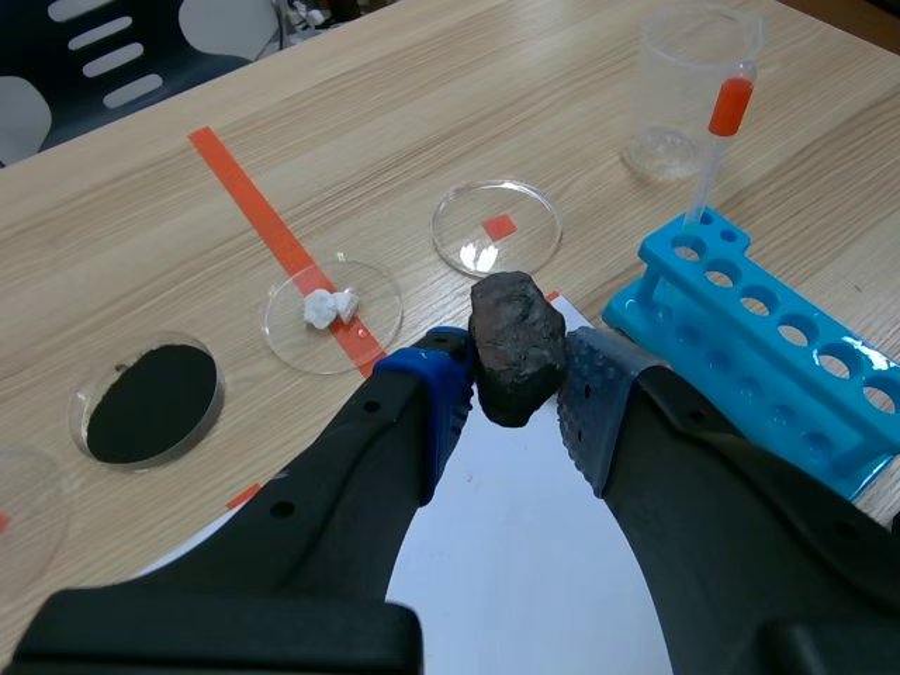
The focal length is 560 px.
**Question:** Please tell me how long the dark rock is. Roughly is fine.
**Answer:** Roughly 4 cm.

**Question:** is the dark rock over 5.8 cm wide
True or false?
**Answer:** False.

